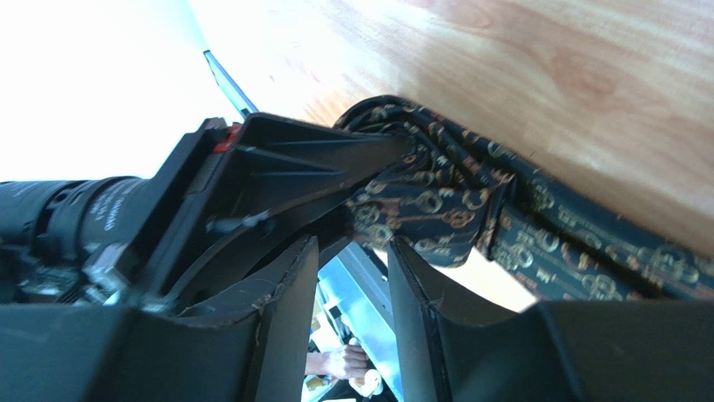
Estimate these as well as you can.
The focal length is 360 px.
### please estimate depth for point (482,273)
196 millimeters

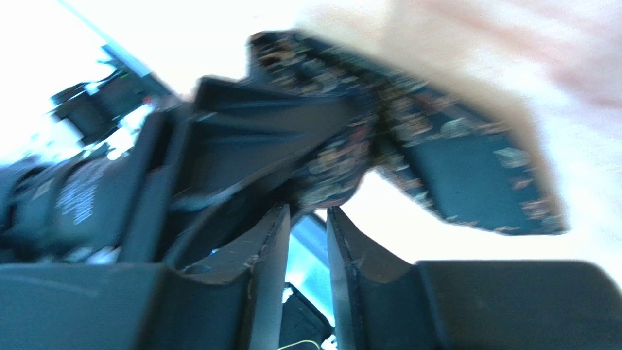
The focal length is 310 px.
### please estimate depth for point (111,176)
134 millimeters

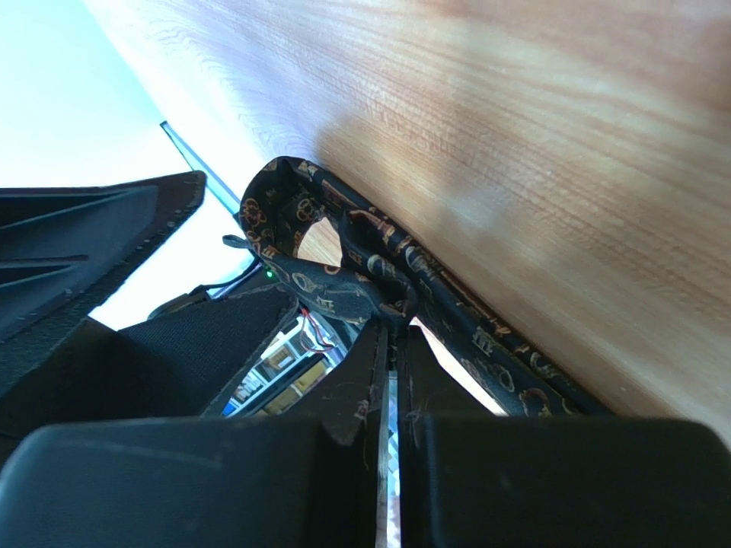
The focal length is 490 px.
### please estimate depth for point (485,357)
128 millimeters

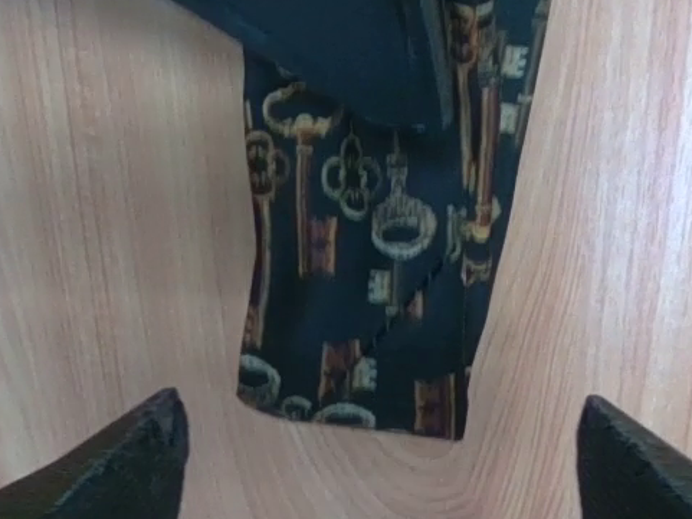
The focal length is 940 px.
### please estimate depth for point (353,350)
162 millimeters

